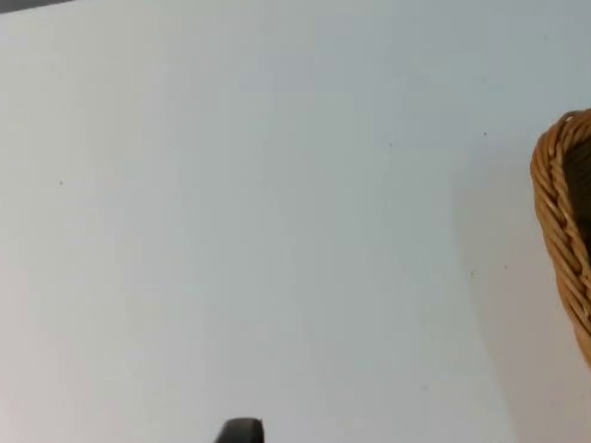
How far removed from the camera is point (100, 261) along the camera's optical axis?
1.414 ft

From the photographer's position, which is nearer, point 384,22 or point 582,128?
point 582,128

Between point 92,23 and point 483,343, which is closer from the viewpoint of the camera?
point 483,343

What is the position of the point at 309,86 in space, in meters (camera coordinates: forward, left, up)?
(0.478, -0.009, 0.086)

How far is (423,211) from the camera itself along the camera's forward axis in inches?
17.00

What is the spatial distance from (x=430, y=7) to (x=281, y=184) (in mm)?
164

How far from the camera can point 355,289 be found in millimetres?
413

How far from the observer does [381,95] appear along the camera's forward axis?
1.545ft

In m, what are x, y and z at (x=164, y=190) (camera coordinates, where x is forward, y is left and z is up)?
(0.450, 0.080, 0.019)

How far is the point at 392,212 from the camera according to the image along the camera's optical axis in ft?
1.420

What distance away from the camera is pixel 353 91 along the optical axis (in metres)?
0.474

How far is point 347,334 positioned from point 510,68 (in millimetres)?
204

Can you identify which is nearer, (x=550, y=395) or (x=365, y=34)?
(x=550, y=395)

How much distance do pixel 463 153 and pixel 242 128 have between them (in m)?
0.137

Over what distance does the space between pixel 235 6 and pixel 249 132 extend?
0.102 meters

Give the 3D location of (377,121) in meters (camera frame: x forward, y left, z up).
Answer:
(0.462, -0.051, 0.062)

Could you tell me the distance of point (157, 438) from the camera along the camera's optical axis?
382mm

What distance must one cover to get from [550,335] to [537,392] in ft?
0.105

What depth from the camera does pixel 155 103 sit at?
1.574ft

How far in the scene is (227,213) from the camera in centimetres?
44.0

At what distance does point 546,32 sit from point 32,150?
335 mm
